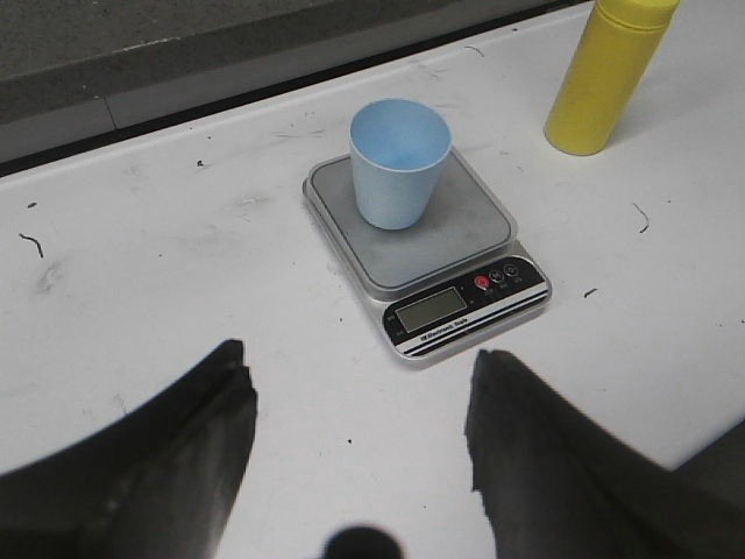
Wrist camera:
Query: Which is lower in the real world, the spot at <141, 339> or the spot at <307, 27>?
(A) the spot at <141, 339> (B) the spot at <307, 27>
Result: A
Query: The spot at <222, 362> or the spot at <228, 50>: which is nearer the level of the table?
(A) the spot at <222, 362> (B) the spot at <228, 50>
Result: B
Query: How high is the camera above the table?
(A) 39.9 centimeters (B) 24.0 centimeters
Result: A
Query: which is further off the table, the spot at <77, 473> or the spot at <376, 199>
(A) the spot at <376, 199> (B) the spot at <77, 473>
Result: B
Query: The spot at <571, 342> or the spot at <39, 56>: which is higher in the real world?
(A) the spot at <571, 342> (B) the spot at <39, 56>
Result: B
